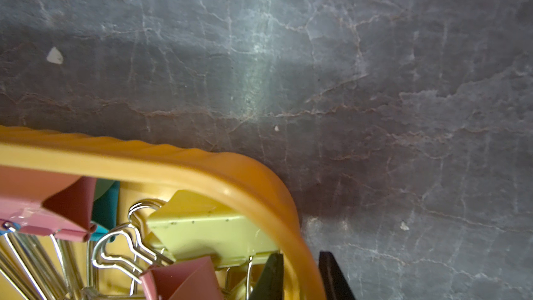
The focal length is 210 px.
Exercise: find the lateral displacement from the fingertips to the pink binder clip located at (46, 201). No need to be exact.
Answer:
11 cm to the left, more or less.
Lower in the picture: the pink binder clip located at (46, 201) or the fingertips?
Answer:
The fingertips are lower in the picture.
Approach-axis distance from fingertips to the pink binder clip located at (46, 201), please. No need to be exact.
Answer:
Estimated 1 cm.
